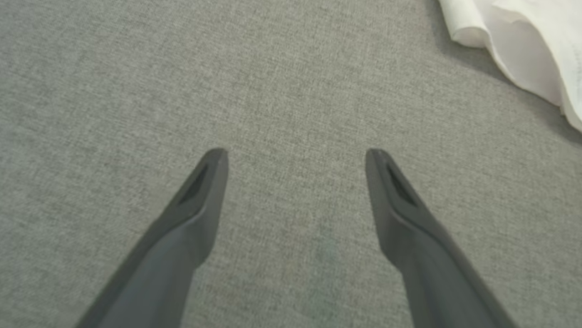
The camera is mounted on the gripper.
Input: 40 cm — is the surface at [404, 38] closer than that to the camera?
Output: Yes.
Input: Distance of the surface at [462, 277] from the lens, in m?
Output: 0.066
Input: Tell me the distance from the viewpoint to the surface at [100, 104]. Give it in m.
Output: 0.135
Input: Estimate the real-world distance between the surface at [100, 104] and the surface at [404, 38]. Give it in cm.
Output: 15.7
